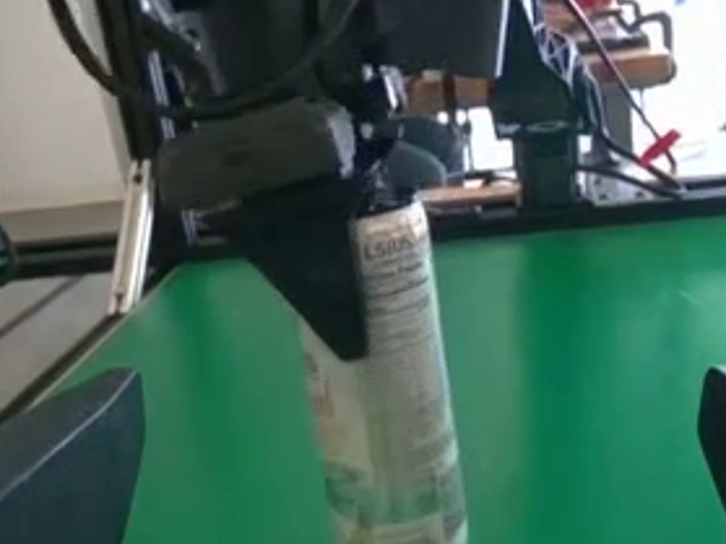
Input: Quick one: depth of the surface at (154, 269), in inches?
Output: Depth: 31.5 inches.
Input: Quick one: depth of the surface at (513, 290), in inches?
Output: Depth: 25.4 inches.
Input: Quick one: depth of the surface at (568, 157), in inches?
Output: Depth: 29.5 inches.
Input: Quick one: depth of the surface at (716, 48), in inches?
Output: Depth: 138.9 inches.
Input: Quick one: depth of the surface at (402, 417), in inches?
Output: Depth: 12.8 inches.
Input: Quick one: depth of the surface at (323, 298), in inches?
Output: Depth: 11.8 inches.
